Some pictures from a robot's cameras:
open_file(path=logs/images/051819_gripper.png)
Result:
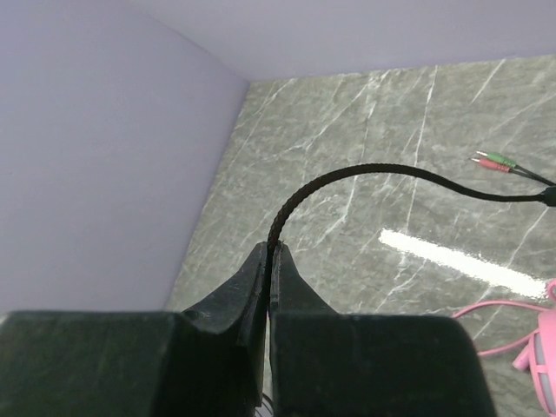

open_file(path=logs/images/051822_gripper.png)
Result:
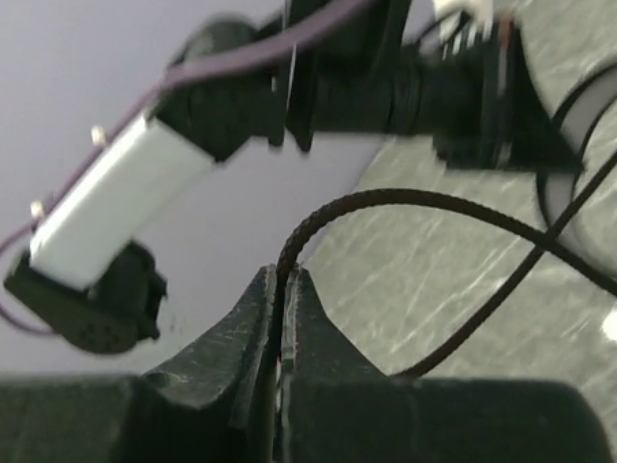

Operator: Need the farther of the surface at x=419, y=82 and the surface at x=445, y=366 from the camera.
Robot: surface at x=445, y=366
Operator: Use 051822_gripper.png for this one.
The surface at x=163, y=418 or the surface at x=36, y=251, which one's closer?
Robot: surface at x=163, y=418
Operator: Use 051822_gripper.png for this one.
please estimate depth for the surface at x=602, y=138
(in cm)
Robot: 58.9
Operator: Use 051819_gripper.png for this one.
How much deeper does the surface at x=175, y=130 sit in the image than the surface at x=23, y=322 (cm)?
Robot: 81.3
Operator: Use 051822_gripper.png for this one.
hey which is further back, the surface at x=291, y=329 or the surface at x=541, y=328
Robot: surface at x=541, y=328
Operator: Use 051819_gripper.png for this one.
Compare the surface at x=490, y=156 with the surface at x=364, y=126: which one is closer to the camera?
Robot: surface at x=490, y=156
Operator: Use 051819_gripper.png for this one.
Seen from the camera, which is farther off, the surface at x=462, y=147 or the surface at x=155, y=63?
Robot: surface at x=155, y=63
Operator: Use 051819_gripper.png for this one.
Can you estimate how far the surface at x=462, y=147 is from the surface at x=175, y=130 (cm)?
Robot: 65.5
